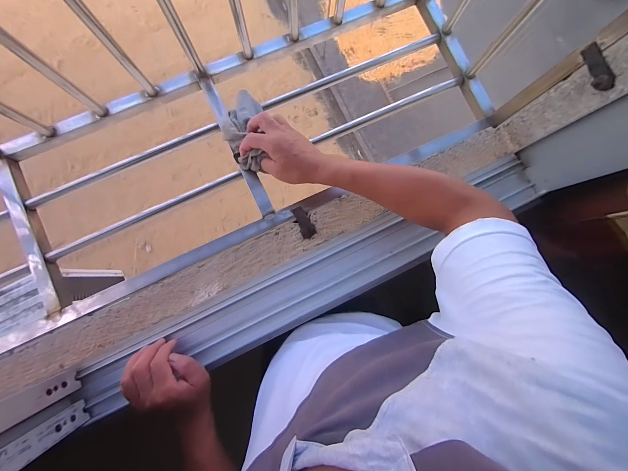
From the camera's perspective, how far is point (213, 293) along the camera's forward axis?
0.46 metres

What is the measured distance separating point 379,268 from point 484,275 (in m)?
0.20

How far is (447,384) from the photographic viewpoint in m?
0.21

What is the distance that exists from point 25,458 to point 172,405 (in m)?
0.15

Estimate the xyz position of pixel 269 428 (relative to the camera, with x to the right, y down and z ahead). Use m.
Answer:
(-0.053, 0.230, 0.317)

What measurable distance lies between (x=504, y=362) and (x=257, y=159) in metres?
0.41

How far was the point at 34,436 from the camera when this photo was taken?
32.7 centimetres

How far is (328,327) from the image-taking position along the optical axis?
431 millimetres

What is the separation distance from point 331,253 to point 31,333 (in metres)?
0.53

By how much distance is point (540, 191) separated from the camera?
467 mm

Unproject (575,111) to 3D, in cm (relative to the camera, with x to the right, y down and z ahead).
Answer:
(38.2, -18.1, 38.9)

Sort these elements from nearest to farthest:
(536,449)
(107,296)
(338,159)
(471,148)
(536,449)
(338,159)
(107,296)
(471,148)

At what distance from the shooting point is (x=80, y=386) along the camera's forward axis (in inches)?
15.85

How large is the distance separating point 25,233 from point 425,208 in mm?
669

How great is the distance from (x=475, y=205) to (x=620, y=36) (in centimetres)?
26.0

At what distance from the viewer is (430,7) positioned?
0.55 metres

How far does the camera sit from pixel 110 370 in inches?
17.09

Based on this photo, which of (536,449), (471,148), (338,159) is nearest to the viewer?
(536,449)

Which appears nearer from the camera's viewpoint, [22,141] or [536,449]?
[536,449]

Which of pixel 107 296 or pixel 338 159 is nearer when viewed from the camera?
pixel 338 159

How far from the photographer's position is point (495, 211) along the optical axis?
12.81 inches

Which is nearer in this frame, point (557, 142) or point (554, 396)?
point (554, 396)

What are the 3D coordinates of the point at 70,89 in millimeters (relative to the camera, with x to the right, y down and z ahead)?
(-395, -236, 431)
